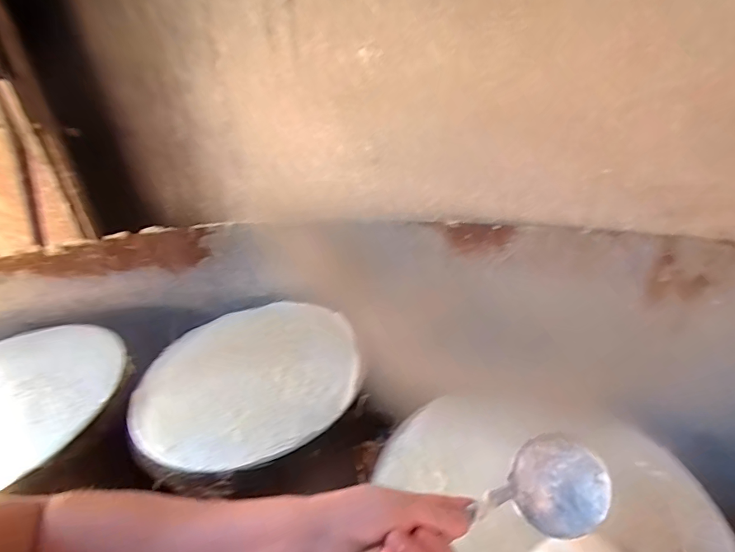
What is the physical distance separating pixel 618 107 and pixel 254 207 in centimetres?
83.4

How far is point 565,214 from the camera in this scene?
0.756 metres

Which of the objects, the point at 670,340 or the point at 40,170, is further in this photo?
the point at 40,170

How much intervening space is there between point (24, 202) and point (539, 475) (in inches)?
55.58

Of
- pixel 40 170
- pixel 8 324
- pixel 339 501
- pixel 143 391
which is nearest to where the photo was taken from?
pixel 339 501

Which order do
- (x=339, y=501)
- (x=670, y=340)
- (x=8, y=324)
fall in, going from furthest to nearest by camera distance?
(x=8, y=324) > (x=670, y=340) > (x=339, y=501)

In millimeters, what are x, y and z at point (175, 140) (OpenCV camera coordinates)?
(-492, -348, 1083)

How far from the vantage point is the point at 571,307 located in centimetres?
78.8

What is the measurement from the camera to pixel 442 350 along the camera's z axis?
2.981 ft

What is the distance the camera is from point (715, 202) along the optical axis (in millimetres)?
659

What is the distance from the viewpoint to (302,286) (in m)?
0.955

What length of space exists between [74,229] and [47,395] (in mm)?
636

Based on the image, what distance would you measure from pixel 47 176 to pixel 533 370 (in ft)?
4.035

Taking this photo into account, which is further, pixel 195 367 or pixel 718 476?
pixel 718 476

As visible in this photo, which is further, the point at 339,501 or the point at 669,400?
the point at 669,400

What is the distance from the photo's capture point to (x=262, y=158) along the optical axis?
3.326 ft

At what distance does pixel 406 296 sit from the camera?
2.956ft

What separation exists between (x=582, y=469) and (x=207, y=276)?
0.792 m

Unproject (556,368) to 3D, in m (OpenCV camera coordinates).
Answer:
(0.374, 0.183, 0.835)

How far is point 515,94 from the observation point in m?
0.699

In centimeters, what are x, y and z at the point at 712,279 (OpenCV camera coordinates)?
(57.0, 0.6, 69.5)

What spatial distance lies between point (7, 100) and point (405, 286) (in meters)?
0.973

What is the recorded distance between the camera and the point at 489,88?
2.340 ft
